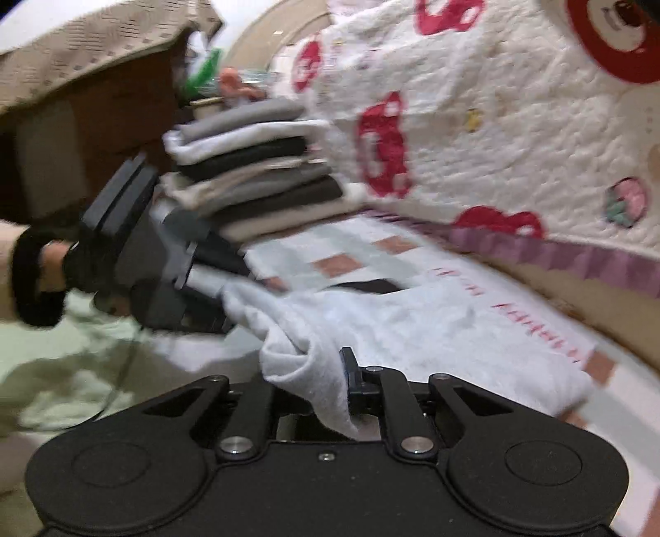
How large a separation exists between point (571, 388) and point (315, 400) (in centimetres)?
34.3

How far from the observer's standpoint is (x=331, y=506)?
0.04 metres

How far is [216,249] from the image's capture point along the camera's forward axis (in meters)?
0.28

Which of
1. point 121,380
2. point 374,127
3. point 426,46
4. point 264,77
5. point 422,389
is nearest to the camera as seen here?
point 422,389

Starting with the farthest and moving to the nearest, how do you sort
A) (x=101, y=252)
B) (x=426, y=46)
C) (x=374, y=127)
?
(x=374, y=127) > (x=426, y=46) > (x=101, y=252)

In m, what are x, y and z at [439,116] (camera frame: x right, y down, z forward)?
(0.212, -0.316, 0.481)

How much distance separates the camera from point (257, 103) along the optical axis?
1.757 feet

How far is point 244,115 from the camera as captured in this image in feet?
1.71

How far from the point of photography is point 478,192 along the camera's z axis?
0.47 metres

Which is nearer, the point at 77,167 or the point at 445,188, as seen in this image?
the point at 445,188

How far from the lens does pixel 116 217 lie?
16.8 centimetres

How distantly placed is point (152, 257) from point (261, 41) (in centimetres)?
150.3

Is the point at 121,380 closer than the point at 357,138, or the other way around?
the point at 121,380

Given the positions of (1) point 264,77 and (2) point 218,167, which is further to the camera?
(1) point 264,77

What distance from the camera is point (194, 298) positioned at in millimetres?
236

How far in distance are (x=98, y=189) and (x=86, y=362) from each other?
698 millimetres

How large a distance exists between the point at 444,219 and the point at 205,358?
0.49m

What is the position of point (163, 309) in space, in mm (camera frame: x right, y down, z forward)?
(-126, 18, 216)

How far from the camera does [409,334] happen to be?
347 mm

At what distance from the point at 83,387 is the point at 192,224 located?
275 mm

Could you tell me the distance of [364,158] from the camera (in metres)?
0.72

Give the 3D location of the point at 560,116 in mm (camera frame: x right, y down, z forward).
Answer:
(333, -240, 286)

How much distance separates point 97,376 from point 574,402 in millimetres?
594
